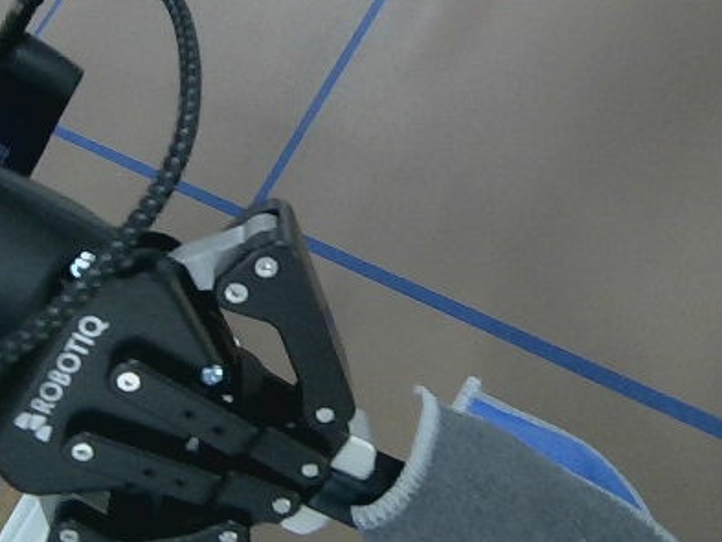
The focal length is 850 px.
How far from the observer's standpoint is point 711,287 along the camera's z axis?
496 millimetres

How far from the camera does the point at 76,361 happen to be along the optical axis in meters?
0.203

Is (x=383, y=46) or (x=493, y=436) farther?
(x=383, y=46)

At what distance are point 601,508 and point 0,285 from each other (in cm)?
17.4

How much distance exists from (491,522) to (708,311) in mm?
303

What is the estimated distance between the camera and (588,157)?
22.05 inches

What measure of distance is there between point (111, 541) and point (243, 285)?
8.1cm

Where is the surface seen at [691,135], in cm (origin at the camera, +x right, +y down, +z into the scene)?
(20.4, -8.4, 53.5)

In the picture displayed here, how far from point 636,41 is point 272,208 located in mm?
436

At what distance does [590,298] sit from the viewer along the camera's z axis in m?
0.524

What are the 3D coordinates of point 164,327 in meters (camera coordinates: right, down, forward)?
(-0.048, 0.014, 0.206)

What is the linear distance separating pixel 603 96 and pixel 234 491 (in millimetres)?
431

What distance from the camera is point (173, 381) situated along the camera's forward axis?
0.208m

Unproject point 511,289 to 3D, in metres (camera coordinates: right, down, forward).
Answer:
(0.095, 0.011, 0.548)

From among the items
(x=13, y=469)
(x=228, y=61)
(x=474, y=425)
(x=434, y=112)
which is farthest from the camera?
(x=228, y=61)

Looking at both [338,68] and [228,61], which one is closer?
[338,68]

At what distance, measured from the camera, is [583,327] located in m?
0.519

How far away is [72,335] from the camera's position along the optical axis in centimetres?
20.0

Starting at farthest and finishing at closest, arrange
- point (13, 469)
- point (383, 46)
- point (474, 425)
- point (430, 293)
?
point (383, 46) > point (430, 293) > point (474, 425) > point (13, 469)

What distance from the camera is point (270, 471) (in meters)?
0.232

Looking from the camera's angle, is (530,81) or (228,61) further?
(228,61)

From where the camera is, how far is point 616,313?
20.22 inches

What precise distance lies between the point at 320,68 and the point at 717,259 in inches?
13.66
